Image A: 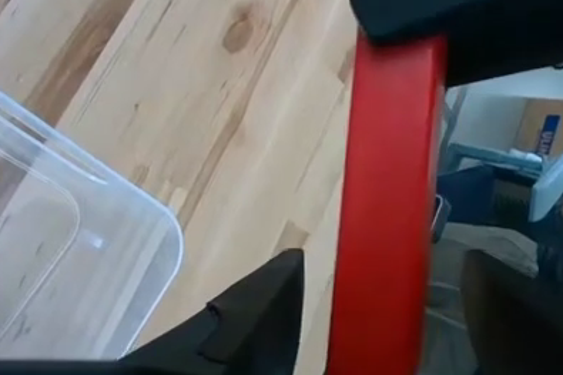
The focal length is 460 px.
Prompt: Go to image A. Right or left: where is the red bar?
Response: right

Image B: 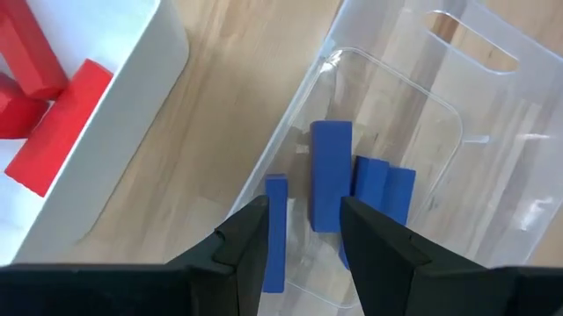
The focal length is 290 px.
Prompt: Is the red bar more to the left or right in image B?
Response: left

